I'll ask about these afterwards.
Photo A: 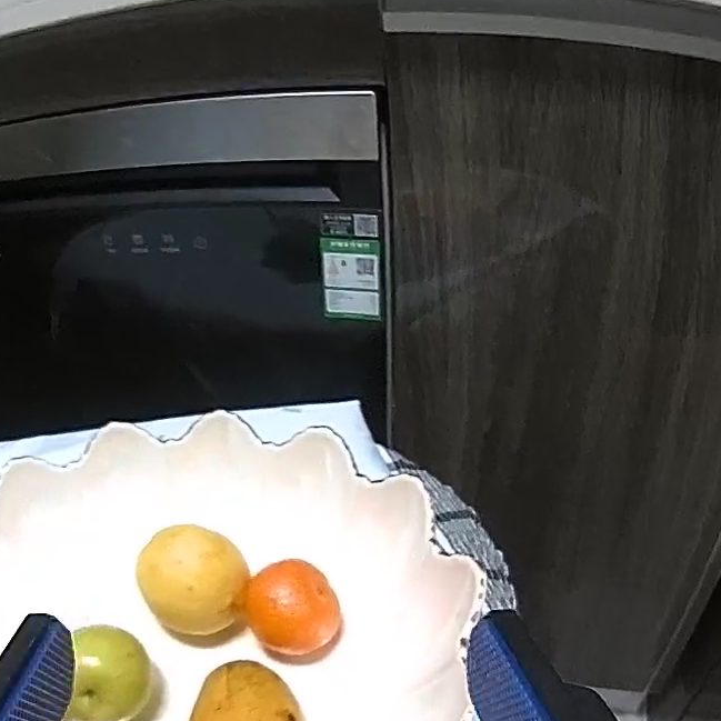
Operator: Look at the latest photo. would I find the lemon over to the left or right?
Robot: Left
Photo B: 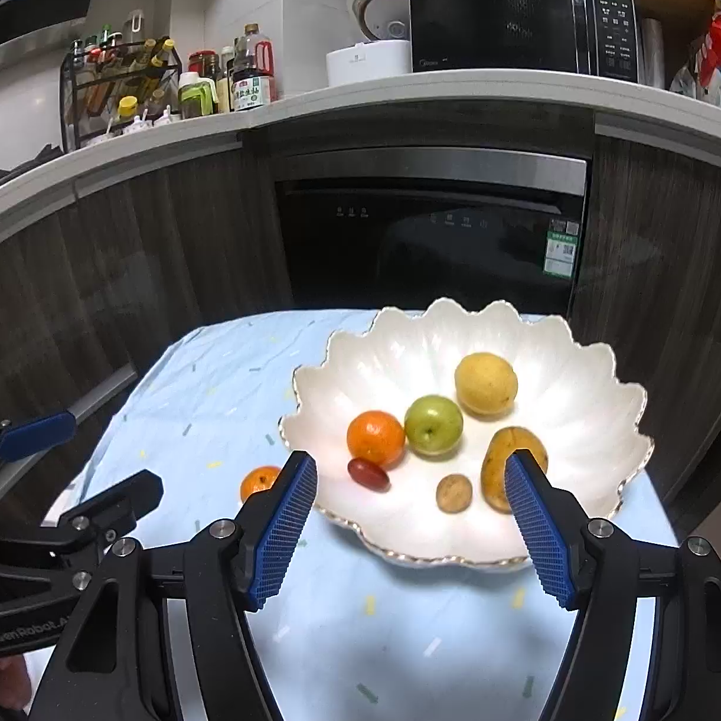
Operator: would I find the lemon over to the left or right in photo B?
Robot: Right
